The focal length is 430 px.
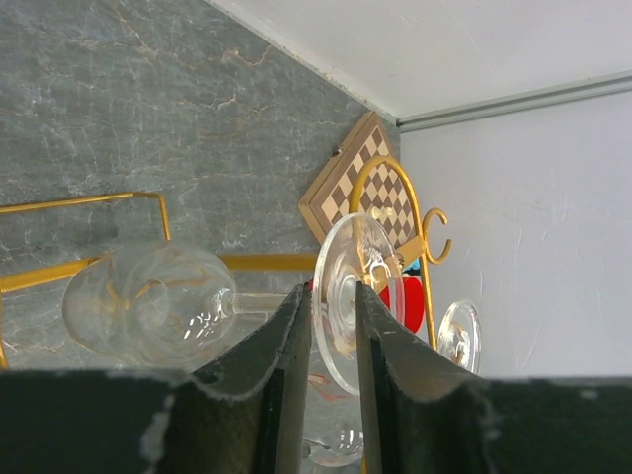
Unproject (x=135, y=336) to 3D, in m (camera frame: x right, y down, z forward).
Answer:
(-0.083, 0.046, 0.201)

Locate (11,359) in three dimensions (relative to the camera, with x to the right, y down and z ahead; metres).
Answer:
(-0.255, 0.103, 0.369)

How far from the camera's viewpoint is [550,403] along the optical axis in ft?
0.10

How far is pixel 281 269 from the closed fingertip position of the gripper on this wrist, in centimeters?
11.0

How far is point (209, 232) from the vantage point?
0.54 metres

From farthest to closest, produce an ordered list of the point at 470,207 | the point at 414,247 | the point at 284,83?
the point at 470,207 → the point at 284,83 → the point at 414,247

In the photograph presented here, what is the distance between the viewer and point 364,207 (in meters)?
0.78

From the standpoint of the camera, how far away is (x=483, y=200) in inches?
34.59

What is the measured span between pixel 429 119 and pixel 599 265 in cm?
45.7

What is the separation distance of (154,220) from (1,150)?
0.15 metres

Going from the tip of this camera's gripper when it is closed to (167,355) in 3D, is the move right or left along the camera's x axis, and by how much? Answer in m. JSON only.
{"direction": "left", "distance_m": 0.075}

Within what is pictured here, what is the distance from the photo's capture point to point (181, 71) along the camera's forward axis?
50.9cm

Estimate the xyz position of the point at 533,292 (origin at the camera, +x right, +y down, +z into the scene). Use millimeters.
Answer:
(424, 109, 808)

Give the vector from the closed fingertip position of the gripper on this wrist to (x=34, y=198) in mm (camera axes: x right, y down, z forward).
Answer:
(-253, -52, 237)

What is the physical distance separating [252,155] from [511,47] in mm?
445

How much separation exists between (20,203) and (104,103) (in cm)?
12.8

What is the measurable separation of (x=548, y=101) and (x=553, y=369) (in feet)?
1.69

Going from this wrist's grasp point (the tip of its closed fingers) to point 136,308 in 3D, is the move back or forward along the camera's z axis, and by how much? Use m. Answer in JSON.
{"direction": "forward", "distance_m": 0.049}

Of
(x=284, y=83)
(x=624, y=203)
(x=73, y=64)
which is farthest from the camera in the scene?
(x=624, y=203)

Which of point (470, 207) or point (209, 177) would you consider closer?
point (209, 177)

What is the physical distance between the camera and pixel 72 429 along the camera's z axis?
32mm

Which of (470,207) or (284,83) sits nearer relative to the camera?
(284,83)

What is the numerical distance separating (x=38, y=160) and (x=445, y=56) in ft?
1.97

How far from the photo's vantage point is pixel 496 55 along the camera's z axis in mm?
686

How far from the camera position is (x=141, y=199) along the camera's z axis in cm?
46.6

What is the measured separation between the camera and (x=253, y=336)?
3.87 inches

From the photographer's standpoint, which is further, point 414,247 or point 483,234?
point 483,234
